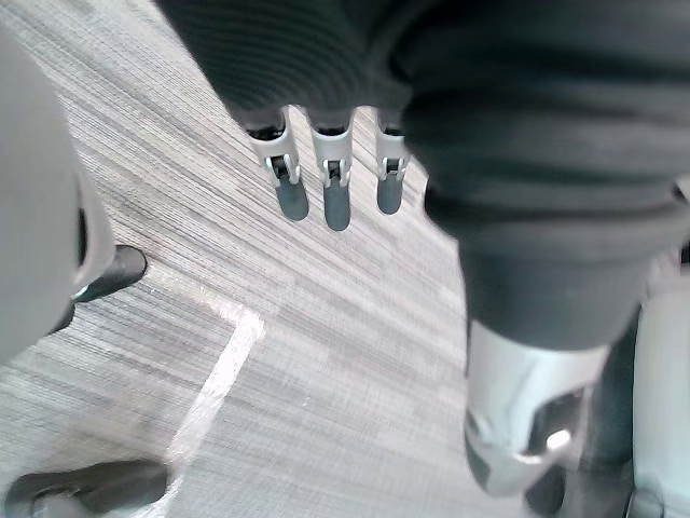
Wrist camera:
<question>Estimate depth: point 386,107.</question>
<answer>Estimated at 7.1cm.</answer>
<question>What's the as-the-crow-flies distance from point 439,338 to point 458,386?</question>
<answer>~12.0cm</answer>
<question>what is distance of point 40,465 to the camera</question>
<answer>Looks like 40.5cm.</answer>
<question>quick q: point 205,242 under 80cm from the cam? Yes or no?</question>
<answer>Yes.</answer>
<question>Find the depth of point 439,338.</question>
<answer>Estimated at 71.6cm.</answer>
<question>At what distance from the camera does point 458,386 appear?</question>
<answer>About 72.7cm.</answer>
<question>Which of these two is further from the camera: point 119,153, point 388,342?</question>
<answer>Looks like point 388,342.</answer>
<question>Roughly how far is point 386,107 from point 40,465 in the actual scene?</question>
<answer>They're about 59.4cm apart.</answer>
